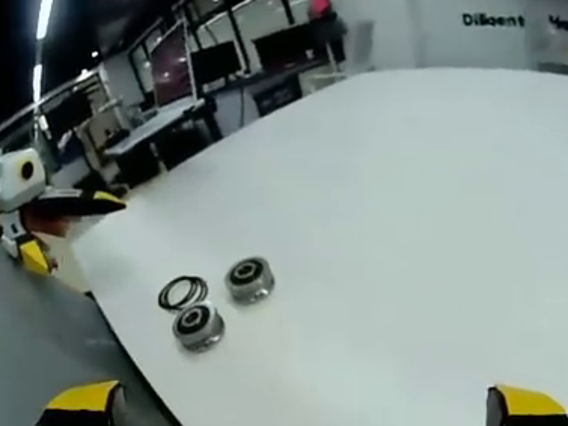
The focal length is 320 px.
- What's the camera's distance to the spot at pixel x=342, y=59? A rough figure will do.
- The spot at pixel x=342, y=59 has a depth from the camera of 2.24 m.
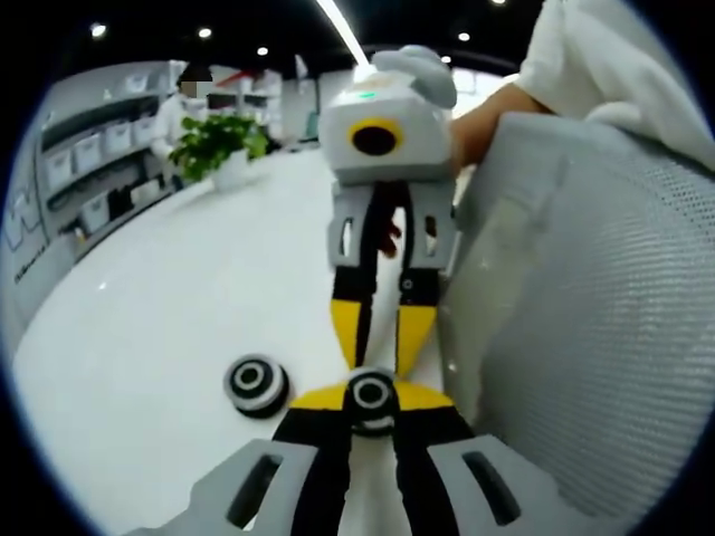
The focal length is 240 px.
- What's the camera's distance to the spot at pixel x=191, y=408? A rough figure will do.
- The spot at pixel x=191, y=408 has a depth from the camera of 0.12 m.
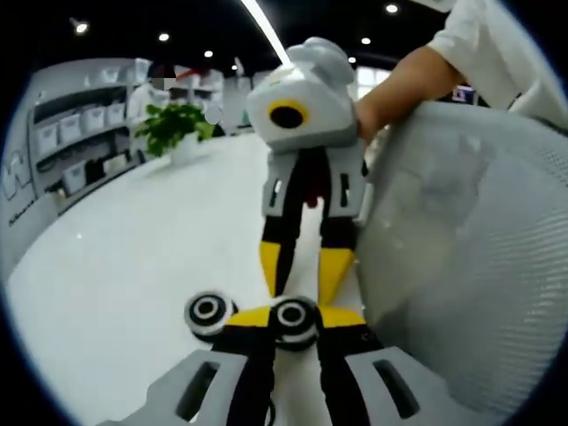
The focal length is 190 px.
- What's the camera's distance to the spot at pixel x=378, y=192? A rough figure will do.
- The spot at pixel x=378, y=192 has a depth from the camera of 0.23 m.
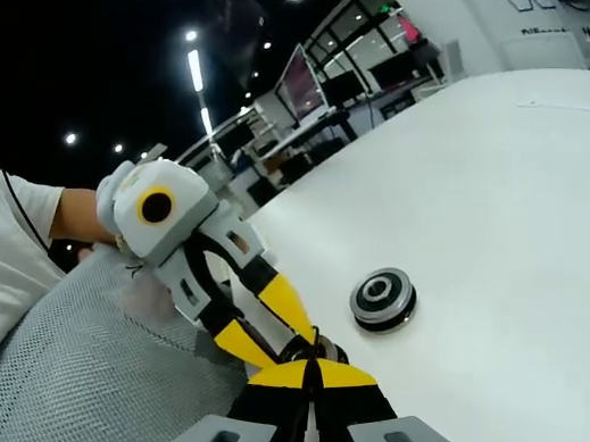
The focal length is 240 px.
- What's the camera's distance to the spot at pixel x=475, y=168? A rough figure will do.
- The spot at pixel x=475, y=168 has a depth from the camera of 0.21 m.
